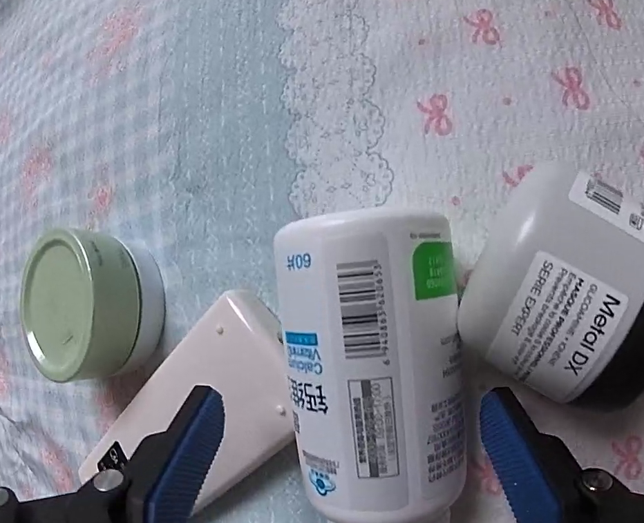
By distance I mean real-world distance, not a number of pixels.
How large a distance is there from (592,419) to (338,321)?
0.289ft

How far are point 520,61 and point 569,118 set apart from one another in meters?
0.026

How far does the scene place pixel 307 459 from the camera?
0.105 m

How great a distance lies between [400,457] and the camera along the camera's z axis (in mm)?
93

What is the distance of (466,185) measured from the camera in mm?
130

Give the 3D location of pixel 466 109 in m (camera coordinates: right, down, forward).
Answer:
(0.047, -0.052, 0.130)

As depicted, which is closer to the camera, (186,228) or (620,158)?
(620,158)

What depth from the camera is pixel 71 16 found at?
250mm

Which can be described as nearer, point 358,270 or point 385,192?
point 358,270

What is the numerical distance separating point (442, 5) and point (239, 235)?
0.120 m

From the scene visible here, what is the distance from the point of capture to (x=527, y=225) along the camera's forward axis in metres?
0.079

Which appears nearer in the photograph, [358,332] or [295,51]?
[358,332]

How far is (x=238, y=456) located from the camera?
14.4 cm

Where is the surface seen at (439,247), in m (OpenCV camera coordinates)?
(0.028, -0.004, 0.101)

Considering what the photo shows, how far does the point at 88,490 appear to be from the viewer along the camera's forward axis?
0.224ft

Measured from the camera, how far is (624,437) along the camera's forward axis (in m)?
0.100

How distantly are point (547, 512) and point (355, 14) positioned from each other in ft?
0.572
